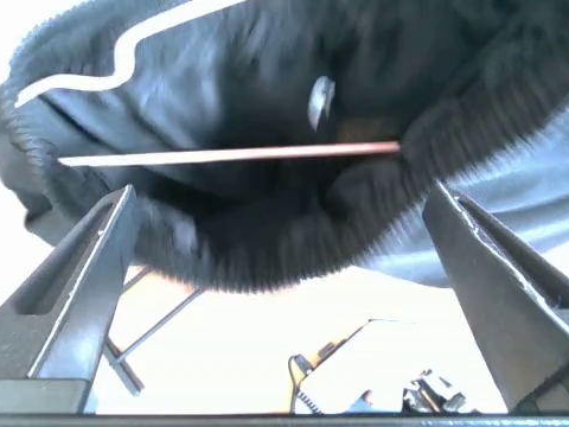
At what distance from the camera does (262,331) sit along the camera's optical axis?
1.187 meters

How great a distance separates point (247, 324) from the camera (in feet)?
3.924

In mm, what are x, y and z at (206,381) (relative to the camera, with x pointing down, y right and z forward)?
(503, -235, 1141)

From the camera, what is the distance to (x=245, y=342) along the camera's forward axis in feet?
3.868

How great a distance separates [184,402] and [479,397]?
30.79 inches

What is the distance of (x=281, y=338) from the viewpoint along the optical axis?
3.887ft

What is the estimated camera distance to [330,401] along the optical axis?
2.926 ft

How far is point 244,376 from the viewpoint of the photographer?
1.143 m

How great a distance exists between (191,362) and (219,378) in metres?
0.100

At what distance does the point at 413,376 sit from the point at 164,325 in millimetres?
732

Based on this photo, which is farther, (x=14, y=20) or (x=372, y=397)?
(x=372, y=397)

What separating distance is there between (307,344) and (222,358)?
0.263 meters

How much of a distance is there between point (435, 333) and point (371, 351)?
0.532ft

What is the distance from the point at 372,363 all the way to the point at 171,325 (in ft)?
2.050

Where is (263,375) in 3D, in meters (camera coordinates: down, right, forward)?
(0.482, -0.065, 1.147)

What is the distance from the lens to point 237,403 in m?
1.119

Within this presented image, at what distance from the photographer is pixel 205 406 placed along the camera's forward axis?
1123 millimetres

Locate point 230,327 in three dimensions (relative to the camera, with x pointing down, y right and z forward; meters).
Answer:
(0.355, -0.171, 1.192)

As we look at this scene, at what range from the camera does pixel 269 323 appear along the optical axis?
1194 millimetres
